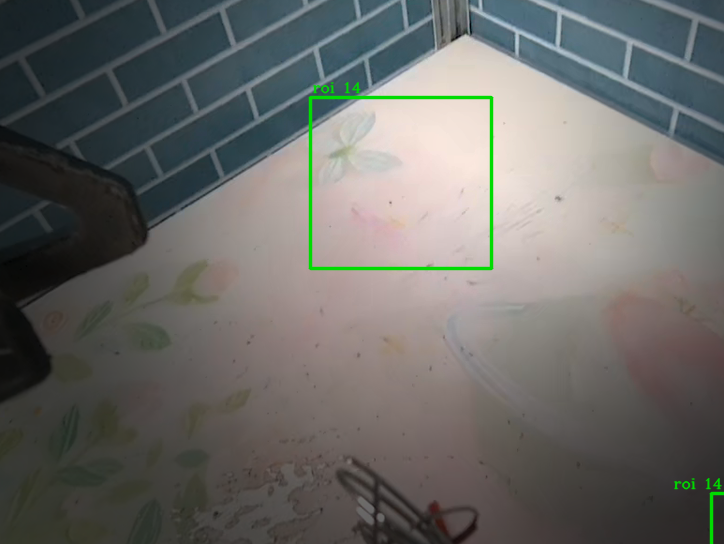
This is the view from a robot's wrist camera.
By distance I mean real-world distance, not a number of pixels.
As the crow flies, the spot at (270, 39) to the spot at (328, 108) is 114 mm.
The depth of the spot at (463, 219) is 590 mm.
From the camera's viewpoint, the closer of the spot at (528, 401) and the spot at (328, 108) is the spot at (528, 401).
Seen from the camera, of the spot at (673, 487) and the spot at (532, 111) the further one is the spot at (532, 111).
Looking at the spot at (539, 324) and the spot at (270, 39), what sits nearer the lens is the spot at (539, 324).
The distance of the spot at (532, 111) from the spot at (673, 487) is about 398 mm.
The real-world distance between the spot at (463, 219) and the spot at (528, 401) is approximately 191 mm.
